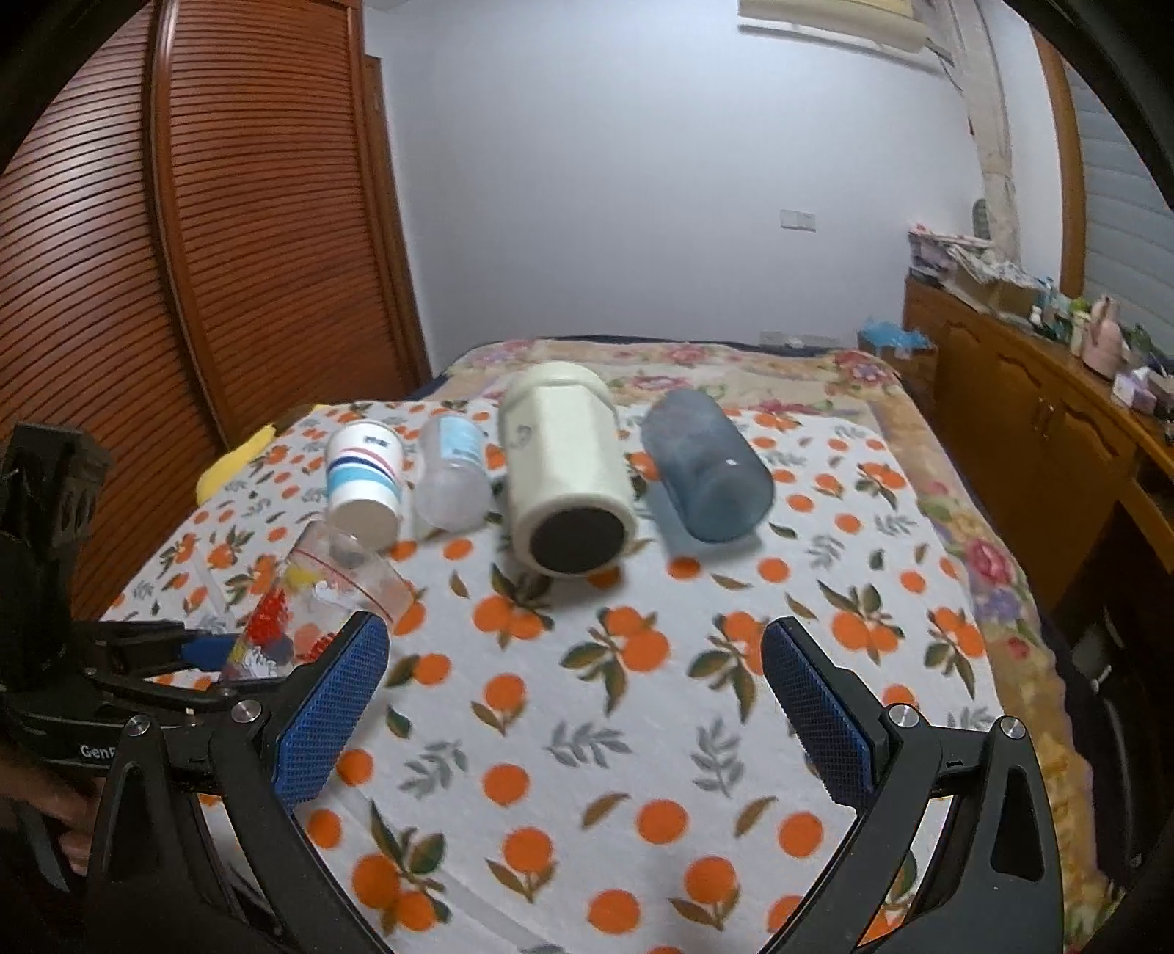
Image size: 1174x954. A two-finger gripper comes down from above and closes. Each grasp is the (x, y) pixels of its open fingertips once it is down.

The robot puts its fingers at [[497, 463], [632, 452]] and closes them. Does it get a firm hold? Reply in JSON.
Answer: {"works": true}

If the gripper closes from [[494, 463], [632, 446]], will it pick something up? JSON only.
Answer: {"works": true}

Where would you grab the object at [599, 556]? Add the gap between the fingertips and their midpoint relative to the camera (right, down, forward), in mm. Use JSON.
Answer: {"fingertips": [[493, 467], [635, 446]], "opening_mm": 90, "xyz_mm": [-7, -19, 282]}

